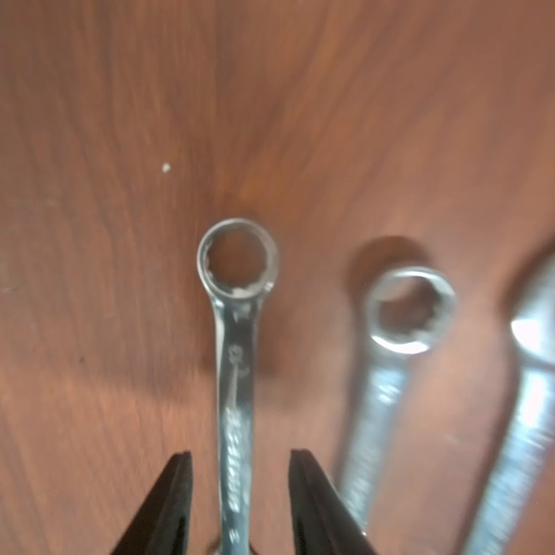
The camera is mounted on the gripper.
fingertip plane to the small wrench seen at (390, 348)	0.4 inches
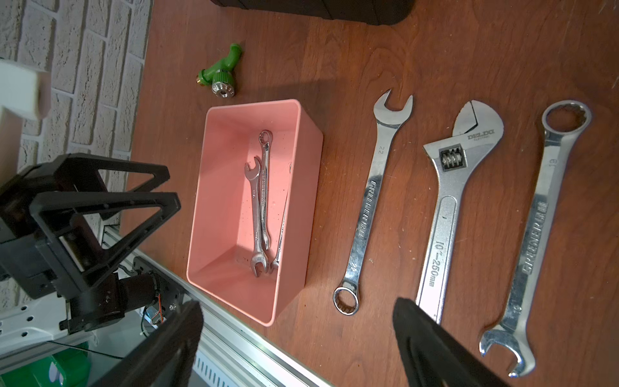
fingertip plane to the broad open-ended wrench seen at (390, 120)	7.9 inches
